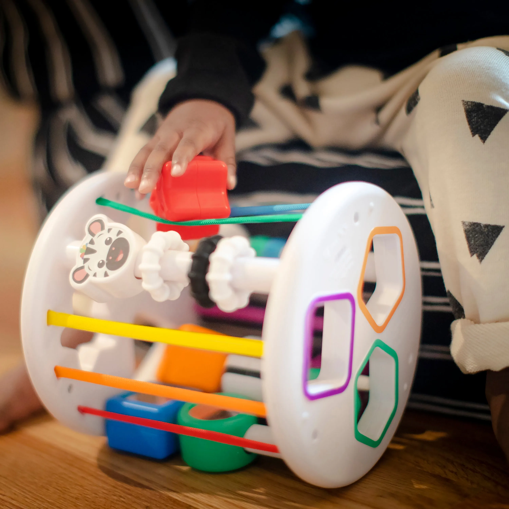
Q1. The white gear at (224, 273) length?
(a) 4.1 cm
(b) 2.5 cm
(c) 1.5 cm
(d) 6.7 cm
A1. a

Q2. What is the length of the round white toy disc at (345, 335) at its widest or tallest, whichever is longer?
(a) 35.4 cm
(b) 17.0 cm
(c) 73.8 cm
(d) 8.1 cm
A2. b

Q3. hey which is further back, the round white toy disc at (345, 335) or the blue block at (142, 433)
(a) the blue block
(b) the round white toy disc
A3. a

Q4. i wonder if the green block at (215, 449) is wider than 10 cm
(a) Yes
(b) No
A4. b

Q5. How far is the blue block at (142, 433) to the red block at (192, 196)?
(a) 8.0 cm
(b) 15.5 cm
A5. b

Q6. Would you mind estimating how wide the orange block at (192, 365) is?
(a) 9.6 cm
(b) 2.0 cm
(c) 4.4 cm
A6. c

